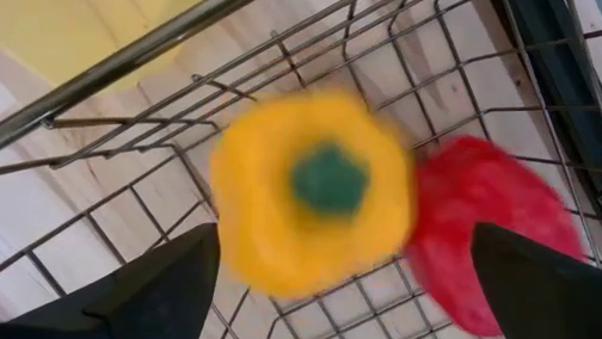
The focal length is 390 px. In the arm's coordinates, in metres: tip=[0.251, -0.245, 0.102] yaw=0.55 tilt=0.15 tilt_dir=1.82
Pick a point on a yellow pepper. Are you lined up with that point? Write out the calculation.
Yellow pepper: at (312, 165)
Spot straight below the gripper: (338, 213)
Offset right in the picture ≈ -0.010 m
Offset up in the picture ≈ 0.017 m
Picture right, in the arm's axes = (cos(yaw), sin(yaw)) = (cos(0.55), sin(0.55)) = (0.853, 0.523)
Picture up, in the arm's axes = (-sin(yaw), cos(yaw)) = (-0.523, 0.853)
Move = offset right * picture right + offset up * picture up = -0.010 * (0.853, 0.523) + 0.017 * (-0.523, 0.853) = (-0.017, 0.009) m
New position = tip + move = (0.251, -0.245) + (-0.017, 0.009) = (0.234, -0.236) m
Distance to move = sqrt((-0.017)^2 + 0.009^2) = 0.019 m
Lined up (within 0.02 m)? 0.019 < 0.02, so yes
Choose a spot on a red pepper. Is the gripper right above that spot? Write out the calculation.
Red pepper: at (477, 189)
Spot straight below the gripper: (338, 213)
Offset right in the picture ≈ 0.057 m
Offset up in the picture ≈ 0.004 m
Picture right, in the arm's axes = (cos(yaw), sin(yaw)) = (cos(0.55), sin(0.55)) = (0.853, 0.523)
Picture up, in the arm's axes = (-sin(yaw), cos(yaw)) = (-0.523, 0.853)
Move = offset right * picture right + offset up * picture up = 0.057 * (0.853, 0.523) + 0.004 * (-0.523, 0.853) = (0.047, 0.033) m
New position = tip + move = (0.251, -0.245) + (0.047, 0.033) = (0.298, -0.212) m
Distance to move = sqrt(0.047^2 + 0.033^2) = 0.057 m
Lined up (within 0.02 m)? 0.057 >= 0.02, so no
